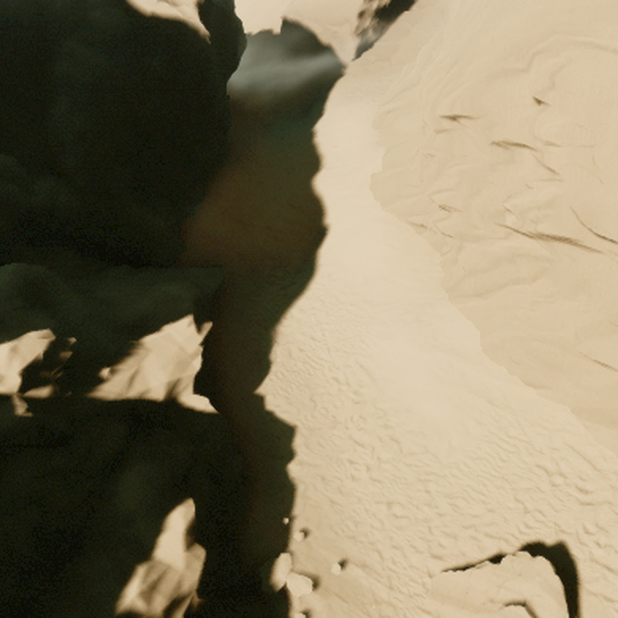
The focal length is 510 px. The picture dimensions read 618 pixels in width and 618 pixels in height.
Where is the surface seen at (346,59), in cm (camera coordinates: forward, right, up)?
(3537, 260, 1764)

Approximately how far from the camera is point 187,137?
86.4 ft

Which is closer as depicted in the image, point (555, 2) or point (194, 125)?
point (555, 2)

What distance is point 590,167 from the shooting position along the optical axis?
12844 mm

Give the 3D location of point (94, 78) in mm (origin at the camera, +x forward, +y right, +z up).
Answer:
(23558, -10170, 10916)

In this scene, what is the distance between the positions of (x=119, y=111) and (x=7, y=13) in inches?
303

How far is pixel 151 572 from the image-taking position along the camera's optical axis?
39.5 feet

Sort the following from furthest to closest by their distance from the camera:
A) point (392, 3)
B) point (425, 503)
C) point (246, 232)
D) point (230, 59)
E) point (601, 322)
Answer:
point (392, 3) > point (230, 59) > point (246, 232) > point (425, 503) > point (601, 322)

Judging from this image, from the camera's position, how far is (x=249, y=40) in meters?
42.9

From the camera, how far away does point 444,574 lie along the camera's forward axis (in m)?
13.5

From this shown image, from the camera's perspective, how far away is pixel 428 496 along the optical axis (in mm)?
15356

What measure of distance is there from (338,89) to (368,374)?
22.0 meters

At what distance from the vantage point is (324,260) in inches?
936

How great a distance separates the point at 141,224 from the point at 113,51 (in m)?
8.37

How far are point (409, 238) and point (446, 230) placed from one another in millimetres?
3050

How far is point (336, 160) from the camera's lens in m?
27.3

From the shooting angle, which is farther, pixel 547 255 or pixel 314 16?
pixel 314 16

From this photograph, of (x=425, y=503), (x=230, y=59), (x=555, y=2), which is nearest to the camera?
(x=555, y=2)

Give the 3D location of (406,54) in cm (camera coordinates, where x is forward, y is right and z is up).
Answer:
(3388, 655, 1719)

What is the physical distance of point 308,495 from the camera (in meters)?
16.1

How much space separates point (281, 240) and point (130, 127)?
9087 mm

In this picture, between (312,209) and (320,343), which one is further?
(312,209)

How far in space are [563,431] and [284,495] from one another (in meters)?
8.68
